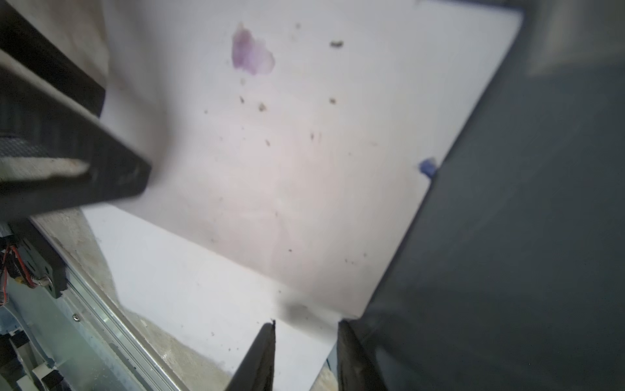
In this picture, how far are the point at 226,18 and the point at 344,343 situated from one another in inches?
4.20

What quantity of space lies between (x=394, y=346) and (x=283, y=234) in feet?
0.196

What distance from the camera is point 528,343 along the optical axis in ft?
0.212

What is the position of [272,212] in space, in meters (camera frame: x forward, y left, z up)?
(0.086, 0.012, -0.001)

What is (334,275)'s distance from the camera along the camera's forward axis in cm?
8.7

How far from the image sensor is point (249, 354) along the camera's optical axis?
2.82 inches

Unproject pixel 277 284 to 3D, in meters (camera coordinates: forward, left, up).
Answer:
(0.102, 0.011, -0.032)

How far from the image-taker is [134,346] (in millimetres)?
221

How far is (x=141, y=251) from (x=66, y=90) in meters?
0.094

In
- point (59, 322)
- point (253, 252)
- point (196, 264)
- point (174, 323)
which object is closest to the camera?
point (253, 252)

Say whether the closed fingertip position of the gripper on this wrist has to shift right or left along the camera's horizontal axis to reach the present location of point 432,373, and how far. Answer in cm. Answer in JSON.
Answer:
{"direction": "right", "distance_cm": 5.0}

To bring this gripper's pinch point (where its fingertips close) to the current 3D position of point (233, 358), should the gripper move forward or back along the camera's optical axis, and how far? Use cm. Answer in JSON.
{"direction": "forward", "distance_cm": 4.8}

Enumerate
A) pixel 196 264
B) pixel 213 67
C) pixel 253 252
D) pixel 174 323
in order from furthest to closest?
pixel 174 323 → pixel 196 264 → pixel 253 252 → pixel 213 67

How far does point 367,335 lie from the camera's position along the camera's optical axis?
0.295 feet

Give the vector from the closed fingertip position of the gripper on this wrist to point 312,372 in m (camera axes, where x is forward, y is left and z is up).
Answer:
(0.019, -0.007, -0.028)

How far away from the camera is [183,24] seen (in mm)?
74

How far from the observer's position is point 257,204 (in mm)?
88

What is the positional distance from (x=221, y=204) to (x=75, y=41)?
0.105 m

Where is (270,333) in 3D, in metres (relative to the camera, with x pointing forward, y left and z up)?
(0.082, 0.012, -0.043)

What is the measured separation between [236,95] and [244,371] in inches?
3.21

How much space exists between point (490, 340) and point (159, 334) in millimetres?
224

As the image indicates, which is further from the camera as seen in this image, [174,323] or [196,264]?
[174,323]

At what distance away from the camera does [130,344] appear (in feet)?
0.734

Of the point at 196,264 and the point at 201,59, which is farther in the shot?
the point at 196,264

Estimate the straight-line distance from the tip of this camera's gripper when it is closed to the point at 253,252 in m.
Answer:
0.039

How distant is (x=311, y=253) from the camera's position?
0.286ft

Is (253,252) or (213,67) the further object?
(253,252)
